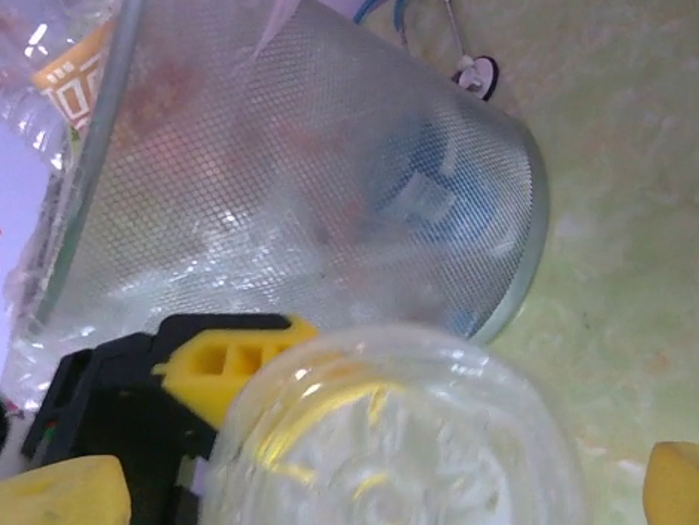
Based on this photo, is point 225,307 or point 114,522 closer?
point 114,522

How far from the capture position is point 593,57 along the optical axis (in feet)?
1.249

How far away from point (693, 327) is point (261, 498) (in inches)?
10.47

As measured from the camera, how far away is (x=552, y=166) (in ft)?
1.287

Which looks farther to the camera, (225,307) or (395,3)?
(395,3)

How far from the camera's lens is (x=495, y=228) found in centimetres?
36.0

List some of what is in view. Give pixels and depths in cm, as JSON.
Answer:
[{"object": "bin", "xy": [340, 175], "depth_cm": 29.9}]

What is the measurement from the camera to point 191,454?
0.184 metres

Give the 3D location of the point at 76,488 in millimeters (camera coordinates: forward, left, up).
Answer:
(82, 38, -31)

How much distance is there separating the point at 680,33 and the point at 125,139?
31.1 cm

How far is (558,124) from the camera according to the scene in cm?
39.6

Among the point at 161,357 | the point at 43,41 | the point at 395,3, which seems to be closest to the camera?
the point at 161,357

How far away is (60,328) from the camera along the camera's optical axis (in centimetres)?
26.8

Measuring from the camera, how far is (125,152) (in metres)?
0.238

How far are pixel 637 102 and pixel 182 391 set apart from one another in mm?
318

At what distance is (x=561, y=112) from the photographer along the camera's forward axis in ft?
1.297

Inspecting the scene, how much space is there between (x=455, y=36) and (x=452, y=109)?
20.6 centimetres

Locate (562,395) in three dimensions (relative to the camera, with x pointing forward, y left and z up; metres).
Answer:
(0.345, -0.128, -0.080)
